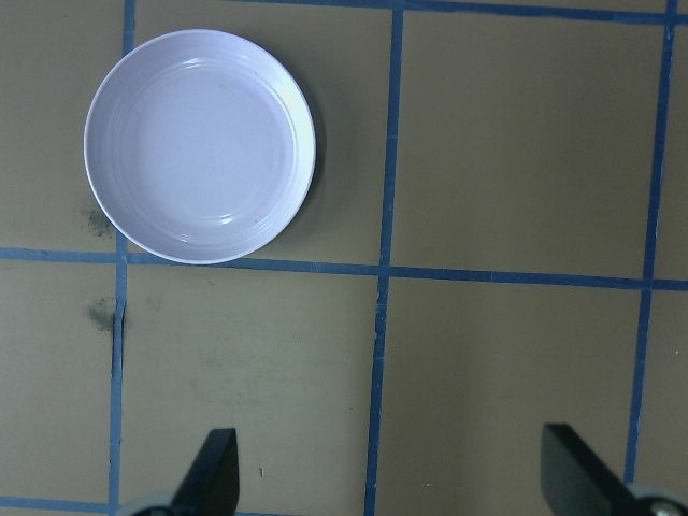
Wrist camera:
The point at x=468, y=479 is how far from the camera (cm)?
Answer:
approx. 46.2 cm
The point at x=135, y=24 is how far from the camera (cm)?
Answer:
approx. 44.5 cm
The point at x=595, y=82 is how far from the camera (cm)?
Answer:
approx. 44.5 cm
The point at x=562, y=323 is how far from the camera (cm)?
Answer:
approx. 45.4 cm
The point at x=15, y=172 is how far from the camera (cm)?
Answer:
approx. 45.1 cm
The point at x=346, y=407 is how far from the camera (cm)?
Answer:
approx. 45.9 cm
